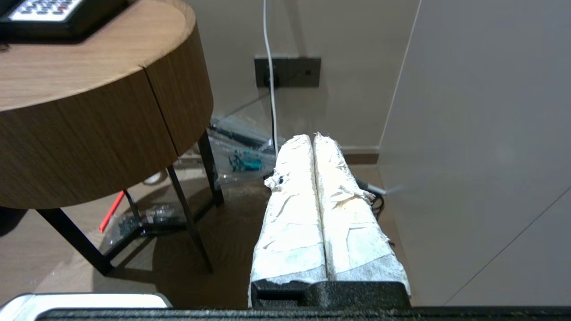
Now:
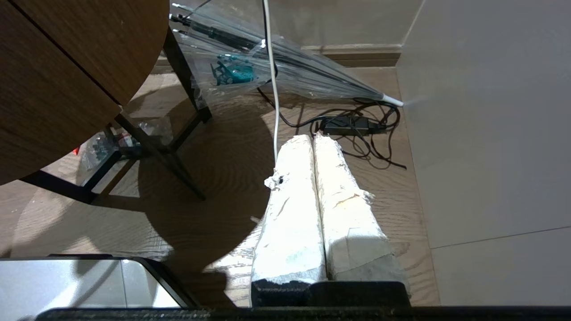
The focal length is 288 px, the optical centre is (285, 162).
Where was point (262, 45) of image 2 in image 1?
[269, 144]
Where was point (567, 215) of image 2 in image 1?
[502, 238]
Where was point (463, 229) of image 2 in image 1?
[447, 286]
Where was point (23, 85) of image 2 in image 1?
[137, 129]
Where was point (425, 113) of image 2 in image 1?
[403, 194]
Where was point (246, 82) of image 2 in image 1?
[255, 170]
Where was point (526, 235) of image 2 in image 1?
[486, 268]
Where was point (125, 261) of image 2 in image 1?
[147, 295]
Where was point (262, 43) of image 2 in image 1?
[269, 142]
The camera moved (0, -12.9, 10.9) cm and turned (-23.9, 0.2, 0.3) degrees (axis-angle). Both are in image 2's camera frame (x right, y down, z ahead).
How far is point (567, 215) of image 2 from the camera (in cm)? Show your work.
Match in image 1: (502, 238)
Lens distortion: small
Corrected for the turn = (502, 238) rotated by (23.9, -0.2, -0.3) degrees = (496, 115)
Disparity in y = 115 - 215 = -100 px
Pixels from centre = 115 - 162 = -47 px
Depth = (focal length * move down - pixels from centre * move ahead) / disparity = (288 * (-12.9) - (-47) * 10.9) / (-100) = (-3715.2 - (-512.3)) / (-100) = -3202.9 / (-100) = 32.0 cm
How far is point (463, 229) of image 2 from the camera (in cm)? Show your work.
Match in image 1: (447, 286)
Lens distortion: small
Corrected for the turn = (447, 286) rotated by (23.9, -0.2, -0.3) degrees = (433, 158)
Disparity in y = 158 - 229 = -71 px
Pixels from centre = 158 - 162 = -4 px
Depth = (focal length * move down - pixels from centre * move ahead) / disparity = (288 * (-12.9) - (-4) * 10.9) / (-71) = (-3715.2 - (-43.6)) / (-71) = -3671.6 / (-71) = 51.7 cm
